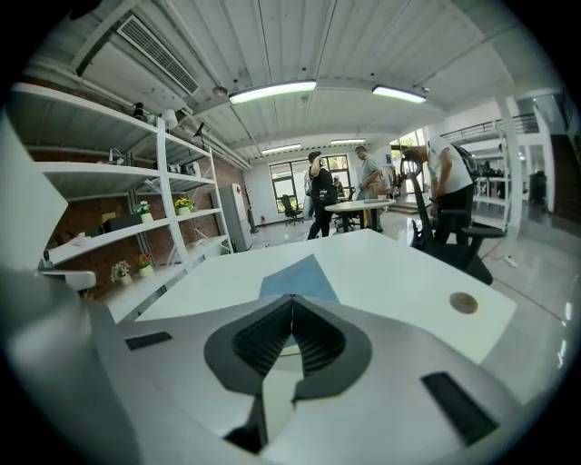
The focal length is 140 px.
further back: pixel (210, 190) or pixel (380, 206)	Pixel (210, 190)
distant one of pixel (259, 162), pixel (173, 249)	Pixel (259, 162)
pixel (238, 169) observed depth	15.3 ft
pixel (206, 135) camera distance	6.6 ft
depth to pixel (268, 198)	17.1 ft
